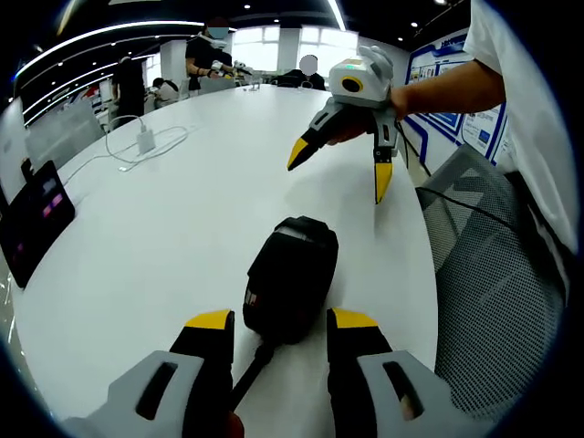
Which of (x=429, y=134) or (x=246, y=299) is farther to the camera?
(x=429, y=134)

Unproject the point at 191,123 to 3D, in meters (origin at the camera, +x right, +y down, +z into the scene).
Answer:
(-0.305, -0.313, 0.505)

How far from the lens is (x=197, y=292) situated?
6.25 inches

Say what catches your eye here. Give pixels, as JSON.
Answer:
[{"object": "grey mesh office chair", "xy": [494, 274]}]

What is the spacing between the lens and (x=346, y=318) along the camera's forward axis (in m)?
0.094

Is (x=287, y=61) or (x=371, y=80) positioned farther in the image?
(x=287, y=61)

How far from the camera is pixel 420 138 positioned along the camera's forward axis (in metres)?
2.405

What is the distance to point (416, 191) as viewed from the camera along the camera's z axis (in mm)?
329

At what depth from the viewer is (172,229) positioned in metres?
0.208

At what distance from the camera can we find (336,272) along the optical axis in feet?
0.620

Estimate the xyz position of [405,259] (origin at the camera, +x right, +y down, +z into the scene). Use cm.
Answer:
(14.8, 4.7, 20.6)

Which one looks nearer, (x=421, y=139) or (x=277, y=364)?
(x=277, y=364)

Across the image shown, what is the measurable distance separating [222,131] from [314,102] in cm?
64.4

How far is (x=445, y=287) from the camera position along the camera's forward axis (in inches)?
7.42

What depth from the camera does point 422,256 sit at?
209mm

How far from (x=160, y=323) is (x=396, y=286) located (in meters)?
0.241

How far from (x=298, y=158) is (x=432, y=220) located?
264 millimetres

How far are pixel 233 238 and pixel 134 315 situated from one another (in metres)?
0.140
